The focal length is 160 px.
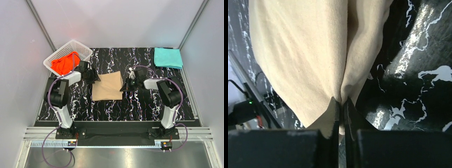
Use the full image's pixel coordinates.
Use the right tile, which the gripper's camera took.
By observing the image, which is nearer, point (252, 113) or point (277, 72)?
point (277, 72)

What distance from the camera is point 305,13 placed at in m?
0.14

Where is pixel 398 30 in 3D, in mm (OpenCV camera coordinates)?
(39, -35, 104)

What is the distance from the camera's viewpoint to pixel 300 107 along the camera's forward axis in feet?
0.62

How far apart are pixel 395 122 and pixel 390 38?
6.6 centimetres

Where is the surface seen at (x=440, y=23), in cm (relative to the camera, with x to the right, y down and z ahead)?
(5.5, -3.3, 8.6)

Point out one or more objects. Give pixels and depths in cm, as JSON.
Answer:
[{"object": "tan cloth", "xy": [301, 41], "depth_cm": 15.7}]

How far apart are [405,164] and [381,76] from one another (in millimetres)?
101

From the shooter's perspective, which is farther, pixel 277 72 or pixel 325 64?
pixel 277 72

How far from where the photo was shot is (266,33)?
0.658ft

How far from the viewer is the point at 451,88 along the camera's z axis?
92 millimetres

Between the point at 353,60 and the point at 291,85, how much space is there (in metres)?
0.10

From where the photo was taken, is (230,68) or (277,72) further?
(230,68)

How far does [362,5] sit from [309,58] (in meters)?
0.07

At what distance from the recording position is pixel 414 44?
100 millimetres

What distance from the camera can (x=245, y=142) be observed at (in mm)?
34

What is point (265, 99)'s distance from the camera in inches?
16.85

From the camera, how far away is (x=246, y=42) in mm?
398
